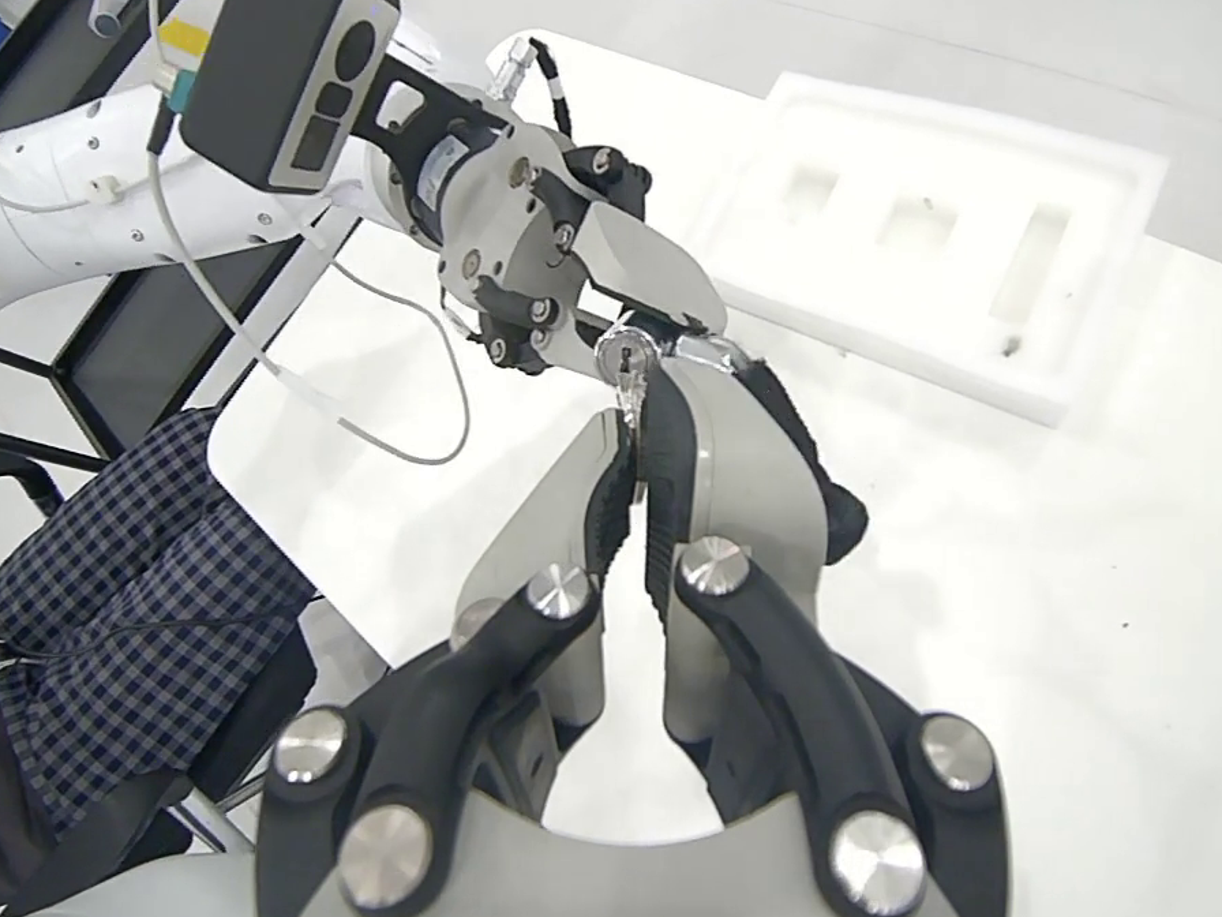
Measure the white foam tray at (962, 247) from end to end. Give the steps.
Real span ~ 30.3 cm
Edge pixels: (741, 156), (1113, 294)
Span in the image = sqrt((1113 - 741)**2 + (294 - 156)**2) = 397 px
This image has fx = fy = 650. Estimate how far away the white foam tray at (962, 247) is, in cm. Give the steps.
Distance from the camera = focal length * real span / span in the image = 650 * 30.3 / 397 = 49.6 cm
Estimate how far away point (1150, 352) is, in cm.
44.3
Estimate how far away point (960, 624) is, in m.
0.427
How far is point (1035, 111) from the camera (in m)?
1.179
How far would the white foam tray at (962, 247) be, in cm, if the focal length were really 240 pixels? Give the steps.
Distance from the camera = focal length * real span / span in the image = 240 * 30.3 / 397 = 18.3 cm
